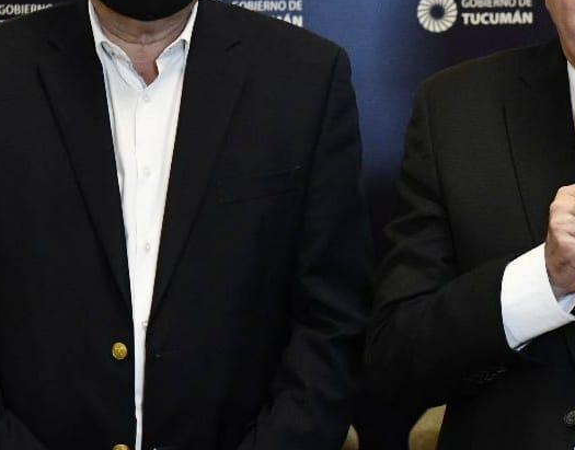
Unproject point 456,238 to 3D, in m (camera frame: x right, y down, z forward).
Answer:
(0.28, 0.02, 2.33)

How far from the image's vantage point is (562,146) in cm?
232

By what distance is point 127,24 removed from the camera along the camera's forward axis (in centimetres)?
256

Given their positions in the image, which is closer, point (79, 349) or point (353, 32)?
point (79, 349)

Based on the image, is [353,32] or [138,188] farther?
[353,32]

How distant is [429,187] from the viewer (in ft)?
7.76

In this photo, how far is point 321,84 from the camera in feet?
8.48

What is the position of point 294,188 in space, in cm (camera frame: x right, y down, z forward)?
(1, -6, 253)

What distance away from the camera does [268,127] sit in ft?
8.32

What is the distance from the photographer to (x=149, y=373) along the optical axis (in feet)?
8.07

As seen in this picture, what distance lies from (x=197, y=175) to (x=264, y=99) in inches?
7.7

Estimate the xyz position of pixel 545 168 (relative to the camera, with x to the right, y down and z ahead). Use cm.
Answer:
(42, -9, 231)

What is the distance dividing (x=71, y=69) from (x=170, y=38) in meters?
0.18

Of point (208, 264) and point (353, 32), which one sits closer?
point (208, 264)

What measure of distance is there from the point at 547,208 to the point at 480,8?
6.61 feet

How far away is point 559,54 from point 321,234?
1.71 feet

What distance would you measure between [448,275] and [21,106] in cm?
81

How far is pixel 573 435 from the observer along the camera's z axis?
218 cm

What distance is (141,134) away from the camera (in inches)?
100

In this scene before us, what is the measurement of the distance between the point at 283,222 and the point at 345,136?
0.21m

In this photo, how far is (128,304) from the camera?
2.44 meters
